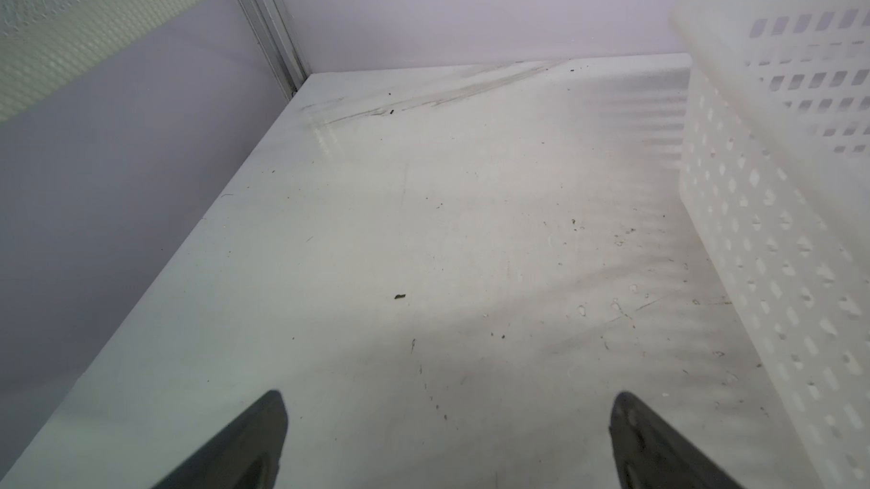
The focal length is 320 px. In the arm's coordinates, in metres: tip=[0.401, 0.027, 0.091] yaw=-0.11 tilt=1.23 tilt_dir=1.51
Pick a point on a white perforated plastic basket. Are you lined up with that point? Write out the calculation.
White perforated plastic basket: pixel (800, 173)
Where the gripper would land, going straight down: (471, 465)
Error right in the picture ≈ 0.117 m
Error up in the picture ≈ 0.054 m
Picture right, in the arm's axes = (cos(yaw), sin(yaw)) = (cos(-0.11), sin(-0.11)) = (0.994, -0.110)
Picture up, in the arm's axes = (-sin(yaw), cos(yaw)) = (0.110, 0.994)
Move = error right × picture right + error up × picture up = 0.117 × (0.994, -0.110) + 0.054 × (0.110, 0.994) = (0.122, 0.041) m
New position = tip + move = (0.401, 0.027) + (0.122, 0.041) = (0.523, 0.068) m
Distance to move = √(0.122² + 0.041²) = 0.129 m
Lined up (within 0.02 m)? 0.129 ≥ 0.02, so no
